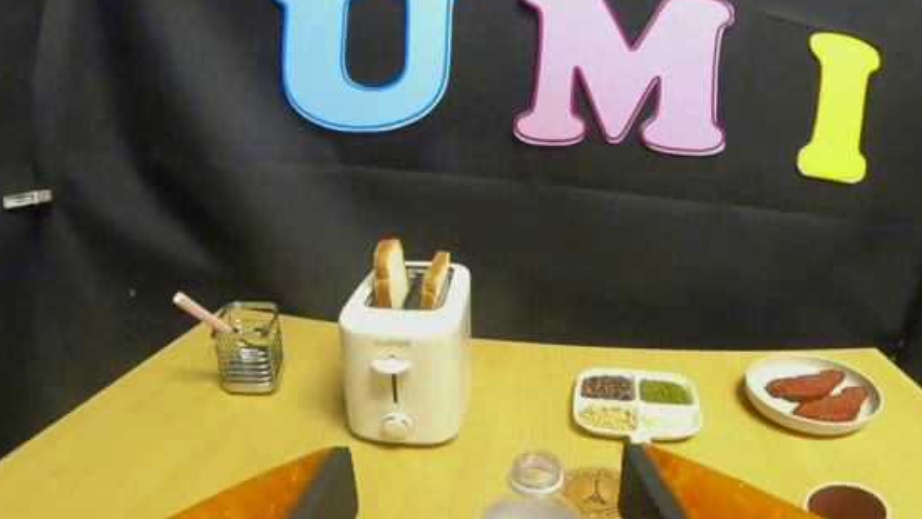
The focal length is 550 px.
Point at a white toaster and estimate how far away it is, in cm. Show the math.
Position in the image: (407, 344)
Edges: (342, 356), (469, 354)
Size in pixels = √((469 − 342)² + (356 − 354)²) = 127 px
Real size ≈ 12.3 cm
Distance from the camera = focal length × real size / size in pixels = 550 × 12.3 / 127 = 53.3 cm
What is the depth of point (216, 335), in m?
0.58
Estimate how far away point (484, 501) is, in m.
0.45
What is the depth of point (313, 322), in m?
0.82
